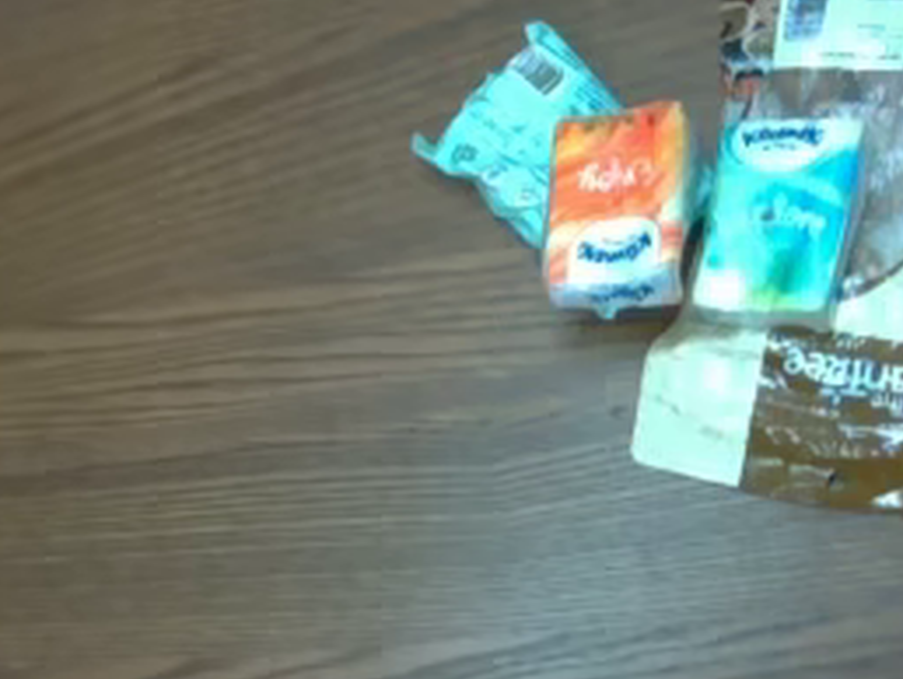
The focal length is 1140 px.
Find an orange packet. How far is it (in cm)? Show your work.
Position in the image: (617, 208)
Edge pixels: (608, 313), (628, 115)
Size in pixels = √((628 − 608)² + (313 − 115)²) = 199 px
Physical size ≈ 7.5 cm
Distance from the camera = focal length × physical size / size in pixels = 1140 × 7.5 / 199 = 43.0 cm
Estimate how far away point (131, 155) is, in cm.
55.0
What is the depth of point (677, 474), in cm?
45.1
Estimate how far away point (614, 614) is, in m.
0.450
